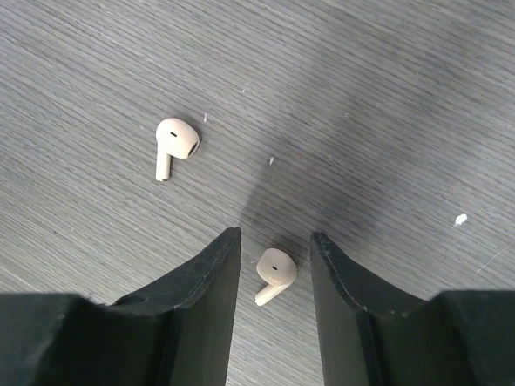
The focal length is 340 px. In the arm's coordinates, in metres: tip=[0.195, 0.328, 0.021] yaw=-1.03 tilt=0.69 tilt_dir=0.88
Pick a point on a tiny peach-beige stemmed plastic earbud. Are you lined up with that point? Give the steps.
Tiny peach-beige stemmed plastic earbud: at (274, 272)
Spot straight below the gripper: (277, 236)
Offset right in the picture ≈ 0.000 m
Offset up in the picture ≈ -0.015 m
Picture right, in the arm's axes = (cos(yaw), sin(yaw)) = (cos(-1.03), sin(-1.03)) = (0.515, -0.857)
Picture up, in the arm's axes = (-sin(yaw), cos(yaw)) = (0.857, 0.515)
Move = offset right · picture right + offset up · picture up = 0.000 · (0.515, -0.857) + (-0.015) · (0.857, 0.515) = (-0.013, -0.008) m
Target = tip + move = (0.195, 0.328) + (-0.013, -0.008) = (0.182, 0.320) m
Length of the move = √((-0.013)² + (-0.008)²) = 0.015 m
Lined up (within 0.02 m)? 0.015 < 0.02, so yes
